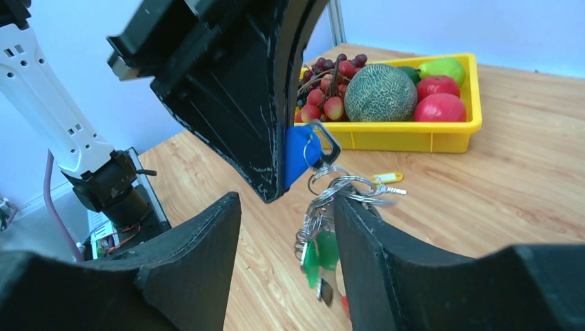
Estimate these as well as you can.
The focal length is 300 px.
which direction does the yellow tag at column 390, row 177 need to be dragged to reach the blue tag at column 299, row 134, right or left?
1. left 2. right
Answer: 1
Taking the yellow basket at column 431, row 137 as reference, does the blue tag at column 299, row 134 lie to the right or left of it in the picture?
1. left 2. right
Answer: 1
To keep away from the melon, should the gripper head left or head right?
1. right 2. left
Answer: 2
